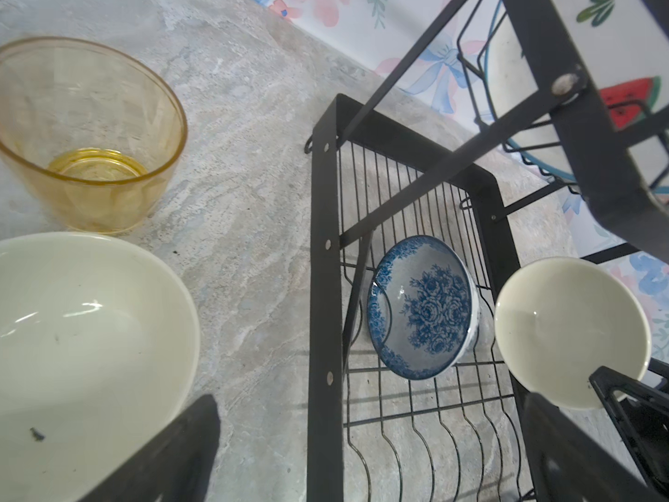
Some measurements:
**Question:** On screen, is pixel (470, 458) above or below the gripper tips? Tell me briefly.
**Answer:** Pixel (470, 458) appears below the gripper tips in the photo.

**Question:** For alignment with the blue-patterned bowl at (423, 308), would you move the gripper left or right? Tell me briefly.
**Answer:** Right, I think.

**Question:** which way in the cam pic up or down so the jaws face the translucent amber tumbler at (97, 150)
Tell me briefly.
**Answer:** Up, toward the translucent amber tumbler at (97, 150).

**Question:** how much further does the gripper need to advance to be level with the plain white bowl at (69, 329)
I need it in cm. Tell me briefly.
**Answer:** About 8.7 centimeters.

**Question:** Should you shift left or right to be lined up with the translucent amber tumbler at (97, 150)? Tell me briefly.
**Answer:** Left, as far as I can tell.

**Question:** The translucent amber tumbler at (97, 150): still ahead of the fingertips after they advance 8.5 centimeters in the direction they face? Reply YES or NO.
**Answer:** YES

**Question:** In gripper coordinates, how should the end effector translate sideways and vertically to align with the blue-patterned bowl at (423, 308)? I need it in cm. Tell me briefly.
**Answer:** It's 5.6 centimeters right and 12.1 centimeters down.

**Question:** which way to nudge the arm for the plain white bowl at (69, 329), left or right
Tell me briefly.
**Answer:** Looks like left.

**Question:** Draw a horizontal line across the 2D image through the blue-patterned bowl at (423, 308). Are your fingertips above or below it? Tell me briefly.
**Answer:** In the 2D image, the fingertips are below the blue-patterned bowl at (423, 308).

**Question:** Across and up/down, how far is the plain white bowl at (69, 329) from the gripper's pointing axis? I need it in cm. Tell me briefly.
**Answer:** You'd move 18.5 centimeters left and 4.8 centimeters down.

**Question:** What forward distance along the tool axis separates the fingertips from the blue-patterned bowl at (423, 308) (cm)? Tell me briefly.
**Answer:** Roughly 19.1 centimeters.

